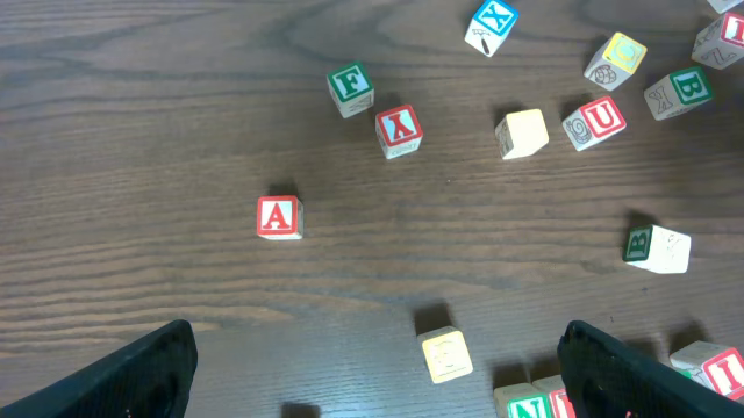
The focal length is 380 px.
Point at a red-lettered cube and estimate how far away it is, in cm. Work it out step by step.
Pixel: (280, 222)
Edge pixels: (257, 218), (302, 218)
Apparent size = 302 − 257 = 45 px
True size ≈ 3.4 cm
Depth = focal length × true size / apparent size = 380 × 3.4 / 45 = 28.7 cm
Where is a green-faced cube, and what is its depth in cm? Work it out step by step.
Pixel: (350, 83)
Edge pixels: (341, 69), (362, 110)
Apparent size = √((362 − 341)² + (110 − 69)²) = 46 px
True size ≈ 3.9 cm
Depth = focal length × true size / apparent size = 380 × 3.9 / 46 = 32.2 cm
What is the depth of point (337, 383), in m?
0.295
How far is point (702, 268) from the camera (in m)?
0.314
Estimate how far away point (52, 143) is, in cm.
32.8
